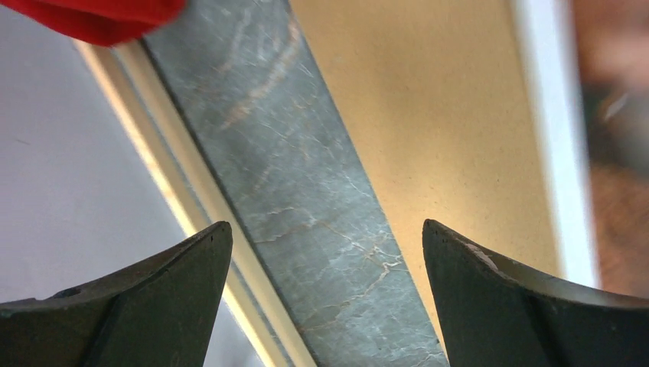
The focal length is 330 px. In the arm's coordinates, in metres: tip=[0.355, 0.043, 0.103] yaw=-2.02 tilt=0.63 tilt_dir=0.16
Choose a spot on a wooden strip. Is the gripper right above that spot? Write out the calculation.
Wooden strip: at (104, 65)
Where the gripper would land: (376, 167)
Offset right in the image ~ -0.181 m
Offset up in the image ~ 0.066 m
Image right, in the arm's axes = (cos(yaw), sin(yaw)) = (cos(-2.02), sin(-2.02)) = (-0.434, -0.901)
Image up, in the arm's axes = (-sin(yaw), cos(yaw)) = (0.901, -0.434)
Move = offset right * image right + offset up * image up = -0.181 * (-0.434, -0.901) + 0.066 * (0.901, -0.434) = (0.138, 0.134) m
Target = tip + move = (0.355, 0.043) + (0.138, 0.134) = (0.493, 0.177) m
Distance to move = sqrt(0.138**2 + 0.134**2) = 0.192 m
Lined up (within 0.02 m)? 0.192 >= 0.02, so no
